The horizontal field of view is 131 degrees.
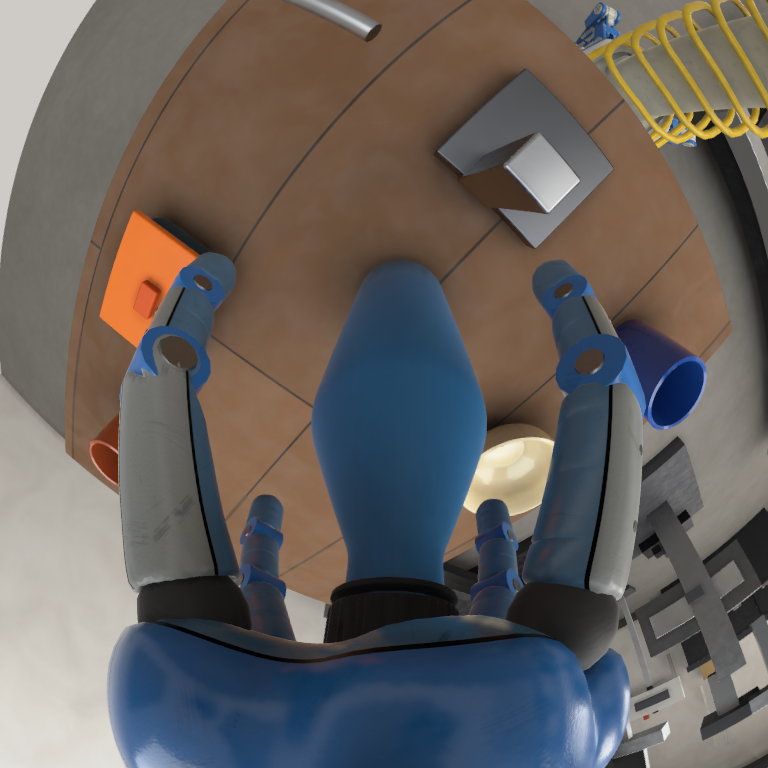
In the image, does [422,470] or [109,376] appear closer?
[422,470]

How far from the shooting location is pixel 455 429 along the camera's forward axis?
0.09m

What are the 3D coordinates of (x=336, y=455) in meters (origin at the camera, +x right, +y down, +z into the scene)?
(-0.013, 0.020, 0.092)

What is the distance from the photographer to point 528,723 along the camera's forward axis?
15 mm

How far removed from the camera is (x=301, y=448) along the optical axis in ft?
1.11

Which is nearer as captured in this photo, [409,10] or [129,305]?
[409,10]

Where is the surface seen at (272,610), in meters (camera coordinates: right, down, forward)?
(-0.039, 0.078, 0.093)

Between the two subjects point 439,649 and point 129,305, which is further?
point 129,305

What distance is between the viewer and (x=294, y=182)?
208mm

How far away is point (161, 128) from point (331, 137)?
151 millimetres

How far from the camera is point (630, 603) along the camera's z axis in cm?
280.4

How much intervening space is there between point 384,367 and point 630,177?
10.90 inches

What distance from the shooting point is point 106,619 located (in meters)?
1.03

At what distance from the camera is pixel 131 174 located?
0.19 metres

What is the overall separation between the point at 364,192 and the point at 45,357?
209.0 cm

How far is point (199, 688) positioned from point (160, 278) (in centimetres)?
26.4

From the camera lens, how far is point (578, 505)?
0.04m

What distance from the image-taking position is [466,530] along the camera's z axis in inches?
16.09

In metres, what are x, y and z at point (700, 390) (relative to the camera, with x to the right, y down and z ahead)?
(0.267, 0.005, 0.192)

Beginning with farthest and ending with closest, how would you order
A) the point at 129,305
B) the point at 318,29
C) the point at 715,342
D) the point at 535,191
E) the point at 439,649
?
the point at 715,342, the point at 129,305, the point at 318,29, the point at 535,191, the point at 439,649

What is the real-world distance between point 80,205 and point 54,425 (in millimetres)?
1505

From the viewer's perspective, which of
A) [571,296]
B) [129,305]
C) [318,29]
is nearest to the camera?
[571,296]

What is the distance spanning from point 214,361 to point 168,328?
0.819 feet
